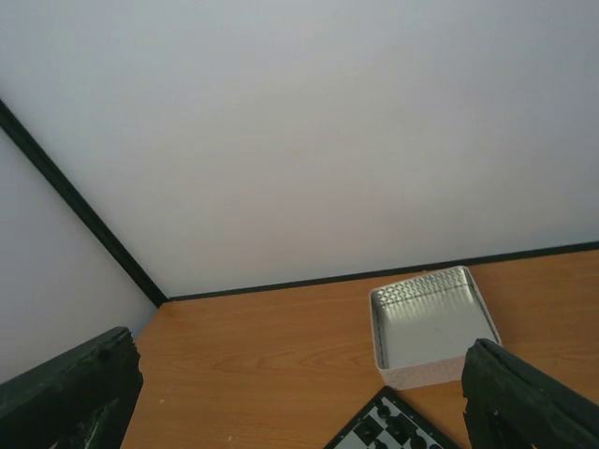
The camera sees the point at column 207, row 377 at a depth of 71.8 centimeters.
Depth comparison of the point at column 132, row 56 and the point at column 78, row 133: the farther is the point at column 78, row 133.
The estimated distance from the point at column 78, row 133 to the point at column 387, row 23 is 67.3 centimeters.
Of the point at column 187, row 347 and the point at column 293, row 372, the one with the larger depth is the point at column 187, row 347.
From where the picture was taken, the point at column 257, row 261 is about 88.3 centimeters away.
